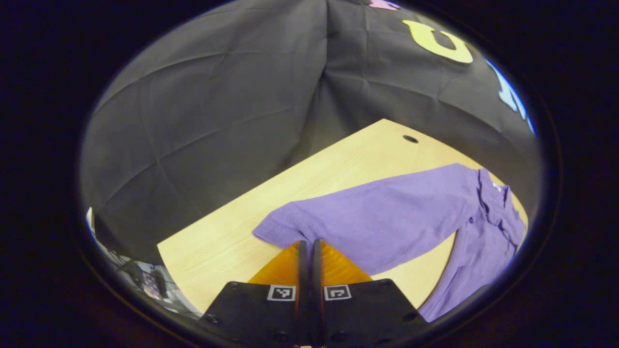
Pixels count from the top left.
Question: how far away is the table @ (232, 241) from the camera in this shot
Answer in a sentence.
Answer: Seen from the camera, the table @ (232, 241) lies at a depth of 13.9cm.

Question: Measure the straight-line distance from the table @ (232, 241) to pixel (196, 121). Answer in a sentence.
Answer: The vector from the table @ (232, 241) to pixel (196, 121) has a length of 56.9cm.

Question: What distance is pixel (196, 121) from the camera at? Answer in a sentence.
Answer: The range from the camera to pixel (196, 121) is 44.2cm.

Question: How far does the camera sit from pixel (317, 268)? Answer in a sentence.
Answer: As far as I can tell, pixel (317, 268) is 9.0cm from the camera.

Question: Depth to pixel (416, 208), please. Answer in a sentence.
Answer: The z-distance from the camera to pixel (416, 208) is 18.1cm.

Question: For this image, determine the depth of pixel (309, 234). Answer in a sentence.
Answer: From the viewpoint of this photo, pixel (309, 234) is 14.9cm away.

